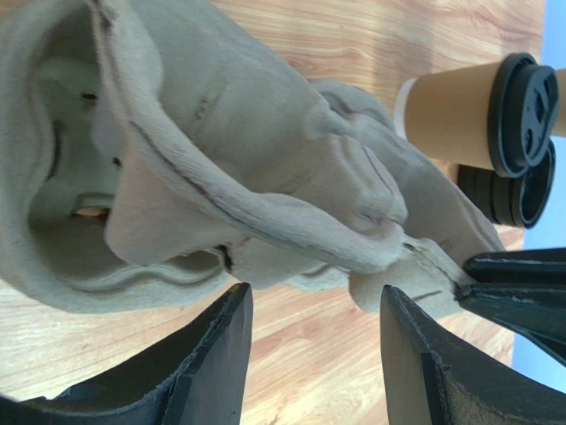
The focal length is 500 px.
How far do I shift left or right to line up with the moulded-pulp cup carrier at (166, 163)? Left by 0.030 metres.
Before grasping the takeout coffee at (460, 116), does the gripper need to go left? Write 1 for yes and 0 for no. 0
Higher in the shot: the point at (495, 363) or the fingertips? The fingertips.
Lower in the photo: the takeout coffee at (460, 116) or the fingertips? The fingertips.
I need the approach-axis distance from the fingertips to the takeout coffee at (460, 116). 0.212 metres.
